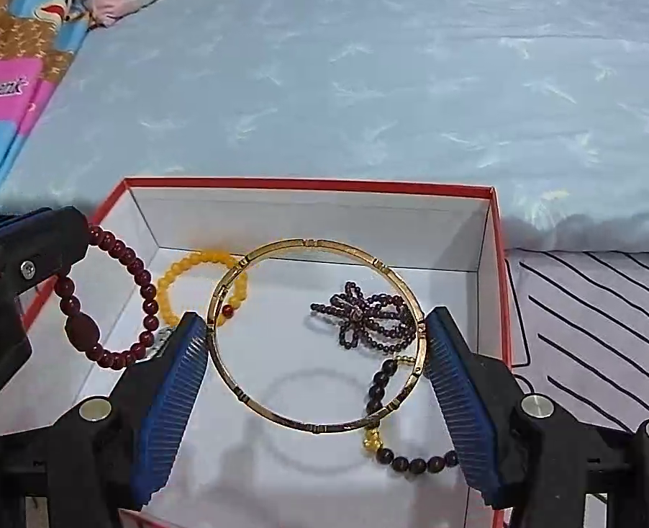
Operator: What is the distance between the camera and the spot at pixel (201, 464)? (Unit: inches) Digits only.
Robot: 8
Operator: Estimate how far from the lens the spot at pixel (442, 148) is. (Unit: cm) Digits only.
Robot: 29
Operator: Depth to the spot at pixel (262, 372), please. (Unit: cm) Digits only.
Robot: 24
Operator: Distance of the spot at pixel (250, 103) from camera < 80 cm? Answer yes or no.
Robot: yes
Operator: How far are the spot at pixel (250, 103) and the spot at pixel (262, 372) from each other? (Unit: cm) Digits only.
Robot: 24
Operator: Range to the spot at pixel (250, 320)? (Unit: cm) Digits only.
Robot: 26
